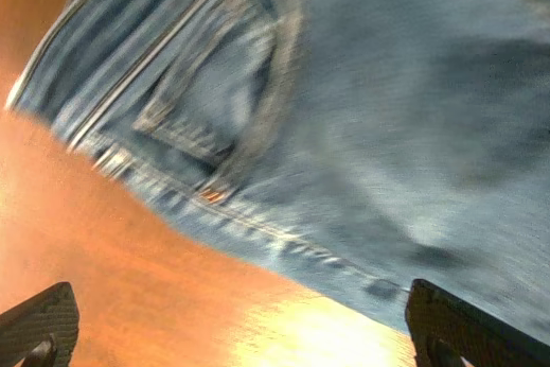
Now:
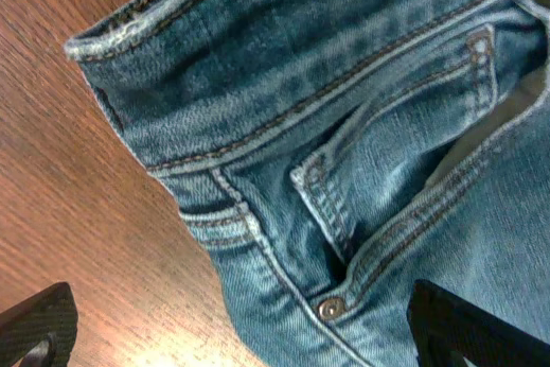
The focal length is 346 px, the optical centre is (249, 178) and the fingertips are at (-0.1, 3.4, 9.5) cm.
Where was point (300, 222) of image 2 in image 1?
[166, 149]
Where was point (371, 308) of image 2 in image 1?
[241, 189]
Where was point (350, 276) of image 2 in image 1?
[220, 172]
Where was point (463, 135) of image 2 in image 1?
[271, 57]
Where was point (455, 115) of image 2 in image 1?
[240, 52]
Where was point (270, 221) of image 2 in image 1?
[137, 150]
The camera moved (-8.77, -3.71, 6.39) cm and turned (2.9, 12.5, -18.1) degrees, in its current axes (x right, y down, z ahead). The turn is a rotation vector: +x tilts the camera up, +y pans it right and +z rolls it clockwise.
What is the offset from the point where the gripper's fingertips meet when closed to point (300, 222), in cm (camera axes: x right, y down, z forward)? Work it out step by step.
Match in image 1: (166, 149)
Lens distortion: small
With the camera's turn undone = (166, 149) rotated by (-2.9, -12.5, 18.1) degrees = (94, 126)
Shift in x = 94 − 300 = -206 px
Pixels from centre = 94 − 249 = -155 px
Depth = (focal length × move right − pixels from centre × move ahead) / shift = (346 × (-8.77) − (-155) × 6.39) / (-206) = (-3034.42 − (-990.45)) / (-206) = -2043.97 / (-206) = 9.9 cm
Right of the camera = (x − centre x) × depth / focal length = (300 − 249) × 9.9 / 346 = 1.5 cm
Down from the camera = (y − centre y) × depth / focal length = (222 − 178) × 9.9 / 346 = 1.3 cm
From the fingertips = (right, down, depth) − fingertips = (1.5, 1.3, 9.9) − (-0.1, 3.4, 9.5) = (1.6, -2.1, 0.4) cm
If I closed now, would that point be between the fingertips? maybe
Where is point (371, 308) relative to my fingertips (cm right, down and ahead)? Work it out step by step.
Match in image 1: (241, 189)
Lens distortion: small
With the camera's turn undone = (241, 189) rotated by (-2.9, -12.5, 18.1) degrees = (159, 192)
Shift in x = 159 − 371 = -212 px
Pixels from centre = 159 − 249 = -90 px
Depth = (focal length × move right − pixels from centre × move ahead) / shift = (346 × (-8.77) − (-90) × 6.39) / (-212) = (-3034.42 − (-575.1)) / (-212) = -2459.32 / (-212) = 11.6 cm
Right of the camera = (x − centre x) × depth / focal length = (371 − 249) × 11.6 / 346 = 4.1 cm
Down from the camera = (y − centre y) × depth / focal length = (308 − 178) × 11.6 / 346 = 4.4 cm
From the fingertips = (right, down, depth) − fingertips = (4.1, 4.4, 11.6) − (-0.1, 3.4, 9.5) = (4.2, 1.0, 2.1) cm
If I closed now, would that point be between the fingertips? maybe
